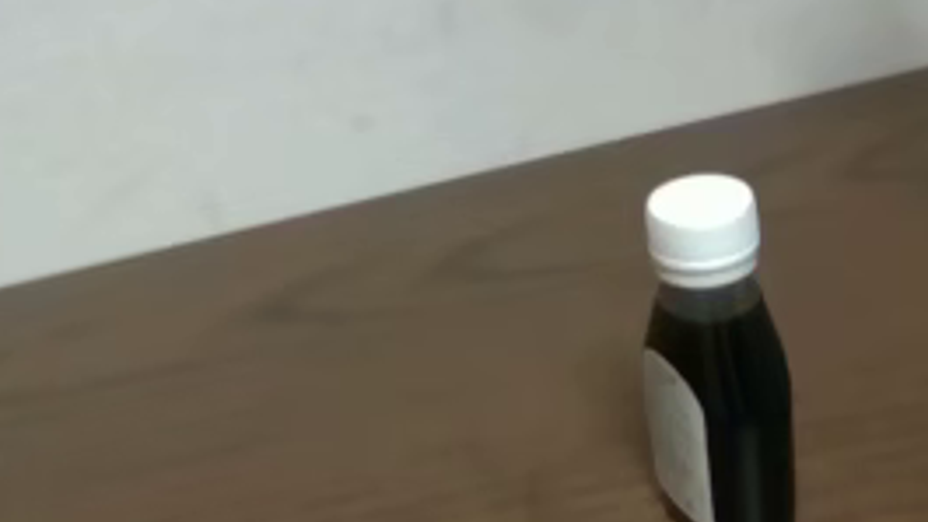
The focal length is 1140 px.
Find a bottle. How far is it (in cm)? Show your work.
Position in the image: (712, 366)
Opposite edges: (647, 369), (787, 362)
Apparent size = √((787 − 647)² + (369 − 362)²) = 140 px
Actual size ≈ 3.9 cm
Distance = focal length × actual size ÷ apparent size = 1140 × 3.9 ÷ 140 = 31.8 cm
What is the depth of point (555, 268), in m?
0.522
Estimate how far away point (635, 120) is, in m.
0.628
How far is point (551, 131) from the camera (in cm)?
62.2
